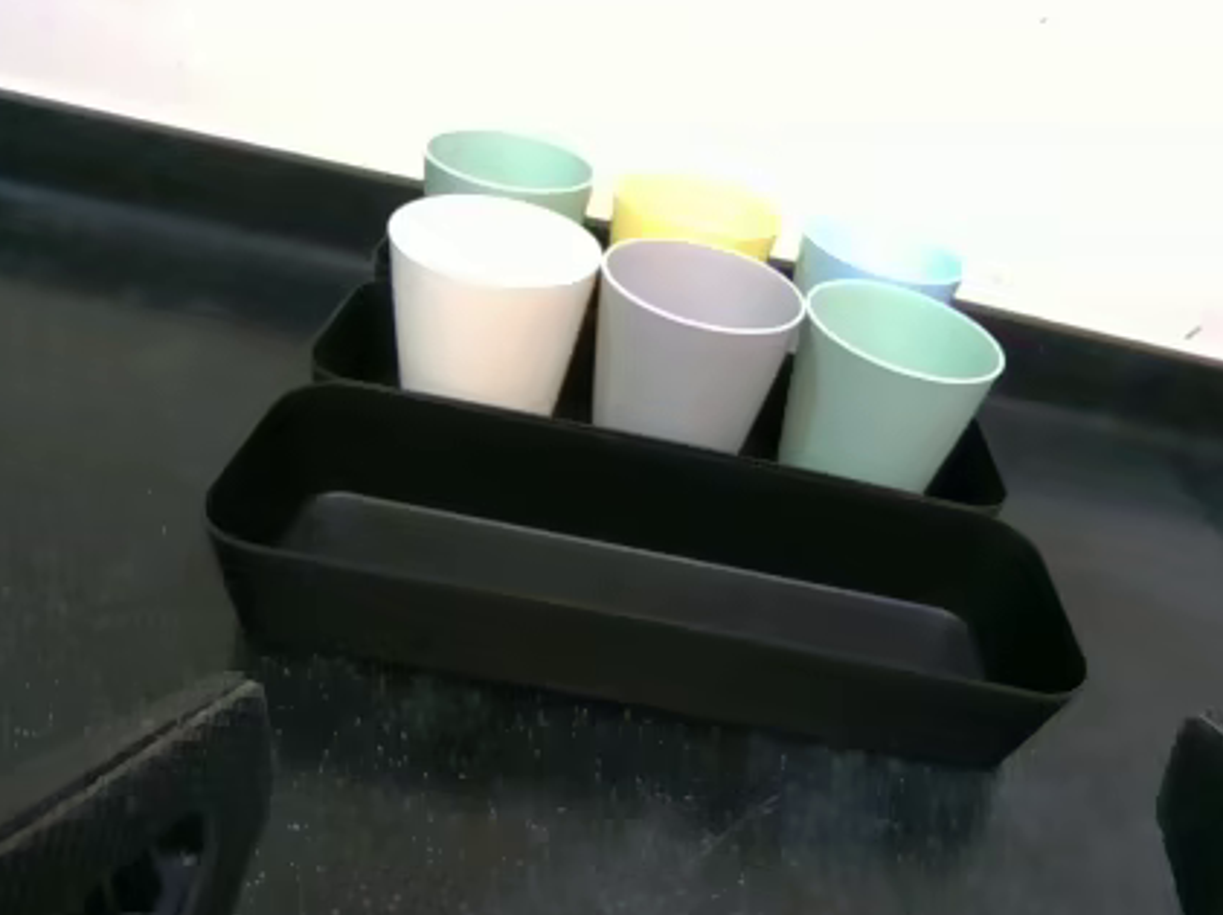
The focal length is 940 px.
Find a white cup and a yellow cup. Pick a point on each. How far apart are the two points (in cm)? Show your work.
White cup: pixel (530, 289), depth: about 31.6 cm
Yellow cup: pixel (672, 207), depth: about 40.7 cm
Difference across the image: about 7.1 cm
Depth difference = 40.7 - 31.6 = 9.1 cm
Distance = sqrt(difference across the image^2 + depth difference^2) = sqrt(7.1^2 + 9.1^2) = 11.5 cm
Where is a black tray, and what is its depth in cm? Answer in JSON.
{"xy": [492, 544], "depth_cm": 33.5}
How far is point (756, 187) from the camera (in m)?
0.474
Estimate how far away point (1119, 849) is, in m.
0.279
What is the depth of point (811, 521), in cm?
34.0
